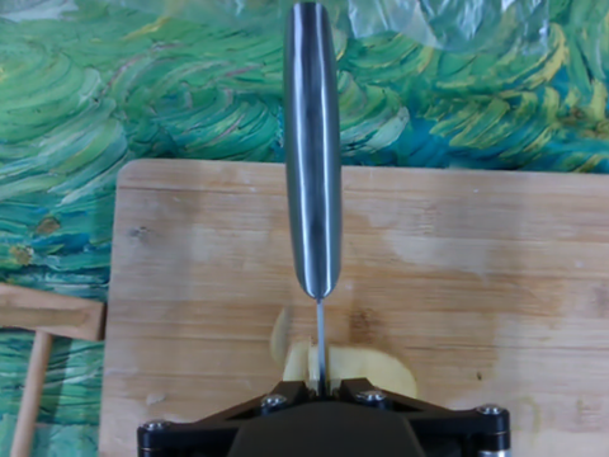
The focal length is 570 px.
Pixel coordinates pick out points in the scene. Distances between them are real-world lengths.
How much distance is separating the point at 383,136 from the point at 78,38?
168 millimetres

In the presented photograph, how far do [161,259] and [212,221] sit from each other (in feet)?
0.10

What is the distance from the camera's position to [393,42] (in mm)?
350

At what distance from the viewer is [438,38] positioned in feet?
1.15

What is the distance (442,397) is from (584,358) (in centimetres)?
6.9

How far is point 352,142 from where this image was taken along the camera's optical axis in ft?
1.11

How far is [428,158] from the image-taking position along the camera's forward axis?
33.7 cm

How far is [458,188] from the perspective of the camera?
0.33 meters

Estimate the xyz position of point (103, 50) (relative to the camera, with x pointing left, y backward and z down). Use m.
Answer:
(0.104, -0.356, -0.093)

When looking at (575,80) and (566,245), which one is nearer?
(566,245)

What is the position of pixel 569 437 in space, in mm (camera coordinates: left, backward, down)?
(-123, -308, 97)

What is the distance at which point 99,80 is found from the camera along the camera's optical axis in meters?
0.35

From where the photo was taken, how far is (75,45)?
1.173 ft

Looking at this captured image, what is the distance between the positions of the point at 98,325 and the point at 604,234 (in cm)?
24.6

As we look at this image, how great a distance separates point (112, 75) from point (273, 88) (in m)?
0.08

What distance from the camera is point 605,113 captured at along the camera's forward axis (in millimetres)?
342

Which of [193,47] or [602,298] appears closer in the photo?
[602,298]

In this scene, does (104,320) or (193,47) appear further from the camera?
(193,47)

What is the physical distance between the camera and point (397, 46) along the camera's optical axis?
350mm

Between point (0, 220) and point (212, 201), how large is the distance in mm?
109

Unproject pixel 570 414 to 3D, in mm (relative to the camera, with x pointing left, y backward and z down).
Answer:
(-124, -309, 87)
